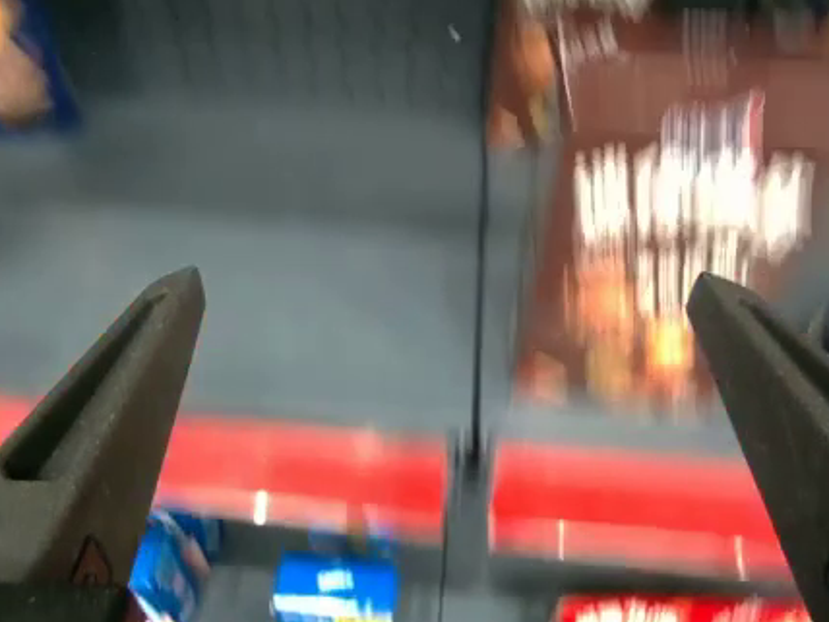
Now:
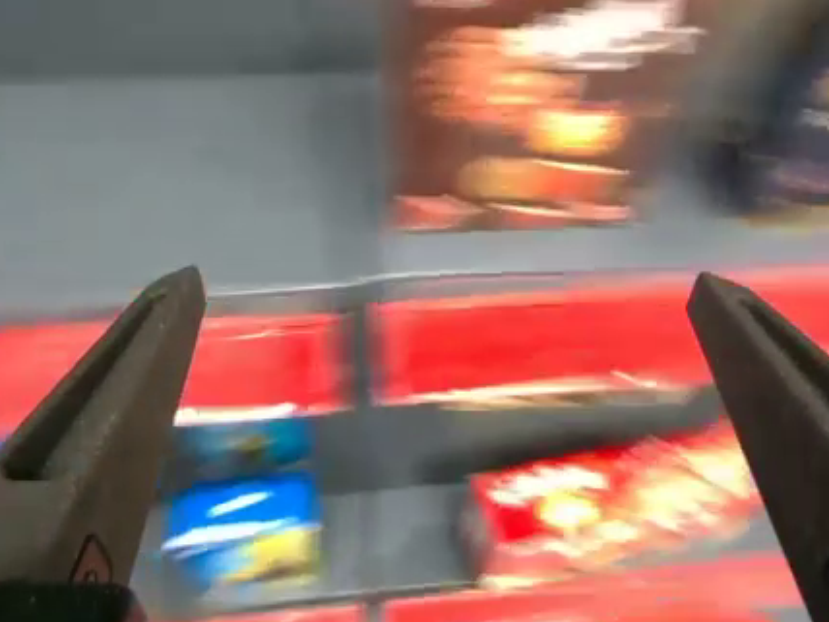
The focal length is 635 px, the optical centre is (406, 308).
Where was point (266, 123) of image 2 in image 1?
[423, 276]
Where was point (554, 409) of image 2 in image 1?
hidden
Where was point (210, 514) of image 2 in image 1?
[309, 583]
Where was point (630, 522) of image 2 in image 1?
out of view
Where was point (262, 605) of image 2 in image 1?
out of view
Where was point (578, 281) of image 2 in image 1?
[667, 461]
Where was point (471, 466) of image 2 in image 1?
[553, 585]
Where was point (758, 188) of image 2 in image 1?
out of view
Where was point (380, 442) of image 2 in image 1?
[468, 544]
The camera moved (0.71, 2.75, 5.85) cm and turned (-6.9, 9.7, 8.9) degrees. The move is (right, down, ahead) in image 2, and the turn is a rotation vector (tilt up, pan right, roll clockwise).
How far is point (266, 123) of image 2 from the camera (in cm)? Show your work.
Match in image 1: (423, 276)
Lens distortion: small
Corrected for the turn = (423, 276) rotated by (6.9, -9.7, -8.9) degrees = (303, 204)
Disparity in y = 204 - 123 = 81 px
Pixels from centre = 204 - 308 = -104 px
Depth = (focal length * move down - pixels from centre * move ahead) / disparity = (635 * 2.75 - (-104) * 5.85) / 81 = (1746.25 - (-608.4)) / 81 = 2354.65 / 81 = 29.1 cm
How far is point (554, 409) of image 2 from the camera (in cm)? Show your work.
Match in image 1: hidden, so can't triangulate
Depth by eye: about 65.7 cm
